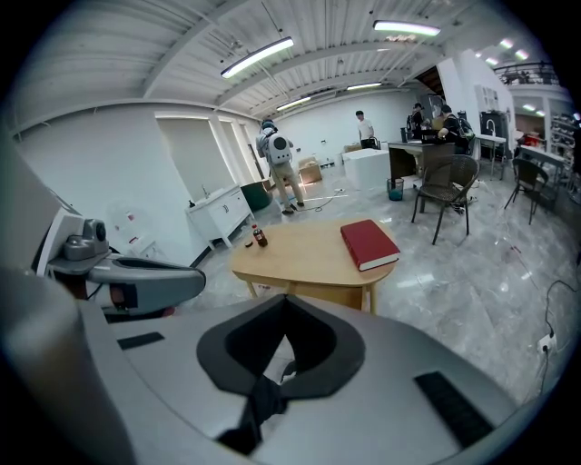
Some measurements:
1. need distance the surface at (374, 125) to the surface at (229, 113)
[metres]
5.07 m.
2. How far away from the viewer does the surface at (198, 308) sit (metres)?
1.16 m.
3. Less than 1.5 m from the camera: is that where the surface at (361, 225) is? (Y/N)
Y.
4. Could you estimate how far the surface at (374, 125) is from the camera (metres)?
3.94 m.
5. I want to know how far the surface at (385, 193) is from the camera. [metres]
1.90 m.
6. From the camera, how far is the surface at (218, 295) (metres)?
1.25 m.
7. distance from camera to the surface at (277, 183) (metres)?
2.18 m.
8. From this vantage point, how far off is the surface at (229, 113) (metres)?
3.18 m.
